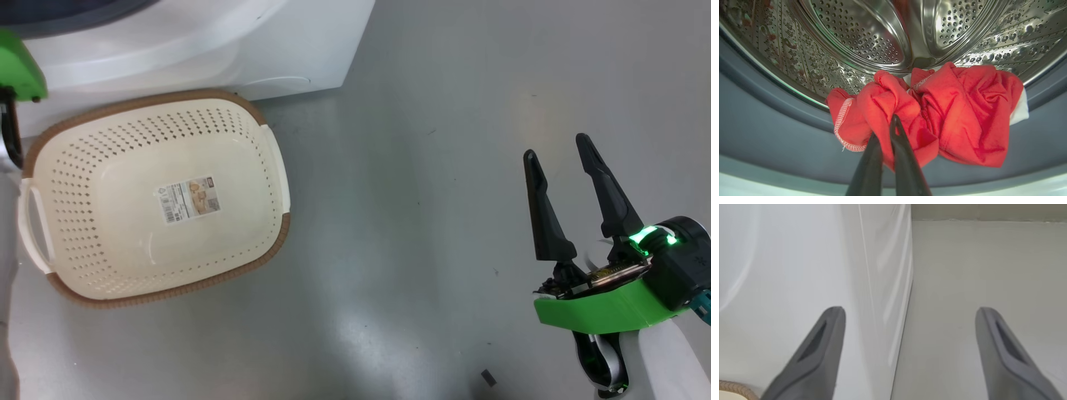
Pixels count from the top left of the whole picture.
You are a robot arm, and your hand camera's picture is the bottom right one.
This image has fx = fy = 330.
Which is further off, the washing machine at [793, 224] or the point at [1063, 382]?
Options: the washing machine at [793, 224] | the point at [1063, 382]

the point at [1063, 382]

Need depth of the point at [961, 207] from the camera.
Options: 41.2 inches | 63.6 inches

41.2 inches

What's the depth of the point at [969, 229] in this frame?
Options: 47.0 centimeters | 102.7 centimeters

102.7 centimeters

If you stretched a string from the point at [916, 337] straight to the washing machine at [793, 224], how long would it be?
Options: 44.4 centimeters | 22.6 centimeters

44.4 centimeters

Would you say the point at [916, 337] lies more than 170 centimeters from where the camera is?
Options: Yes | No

No

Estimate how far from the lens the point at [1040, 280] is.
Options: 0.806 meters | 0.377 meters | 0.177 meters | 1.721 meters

0.806 meters

